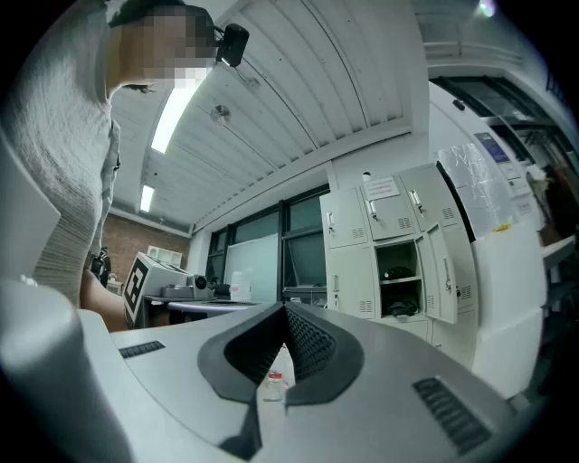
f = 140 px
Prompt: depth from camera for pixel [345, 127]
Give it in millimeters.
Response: 1407 millimeters

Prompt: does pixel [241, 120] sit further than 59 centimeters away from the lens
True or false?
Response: True

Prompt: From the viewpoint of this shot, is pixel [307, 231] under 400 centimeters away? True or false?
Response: True

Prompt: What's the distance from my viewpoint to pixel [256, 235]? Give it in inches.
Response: 106.5 inches

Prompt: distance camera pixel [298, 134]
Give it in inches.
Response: 60.2 inches

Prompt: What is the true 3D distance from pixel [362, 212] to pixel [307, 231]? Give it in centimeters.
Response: 112.5 centimeters

